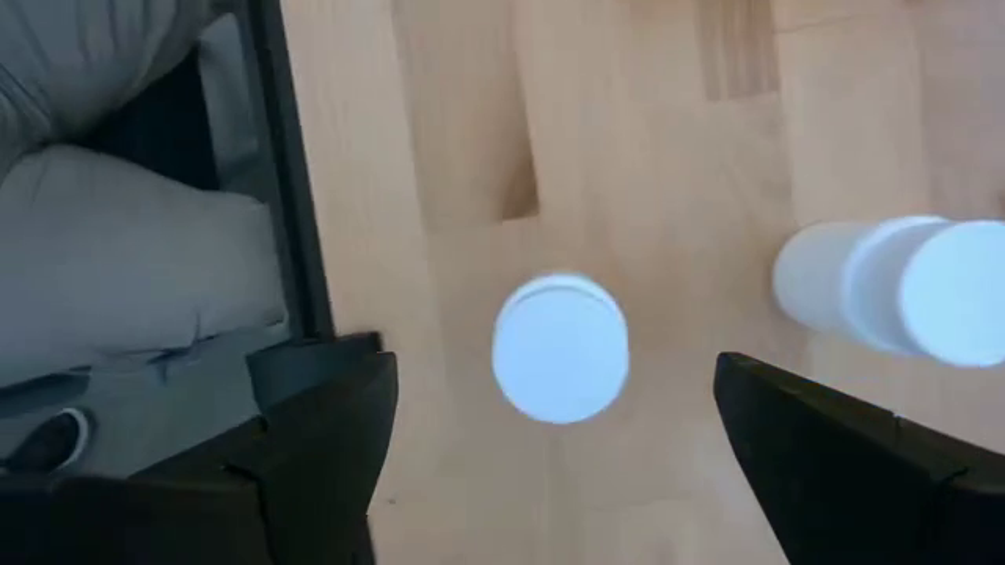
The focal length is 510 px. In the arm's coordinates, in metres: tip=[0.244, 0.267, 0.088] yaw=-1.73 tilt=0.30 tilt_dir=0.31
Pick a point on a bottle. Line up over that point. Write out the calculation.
Bottle: at (561, 349)
Going straight down, the gripper lands at: (558, 351)
Error right in the picture: about 0.001 m
Error up in the picture: about 0.000 m
Picture right, in the arm's axes = (cos(yaw), sin(yaw)) = (cos(-1.73), sin(-1.73)) = (-0.159, -0.987)
Picture up, in the arm's axes = (-sin(yaw), cos(yaw)) = (0.987, -0.159)
Move = error right * picture right + error up * picture up = 0.001 * (-0.159, -0.987) + 0.000 * (0.987, -0.159) = (0.000, -0.001) m
Goal = tip + move = (0.244, 0.267) + (0.000, -0.001) = (0.244, 0.266) m
Distance to move = sqrt(0.000^2 + (-0.001)^2) = 0.001 m
Already lined up (within 0.02 m)? 0.001 < 0.02, so yes
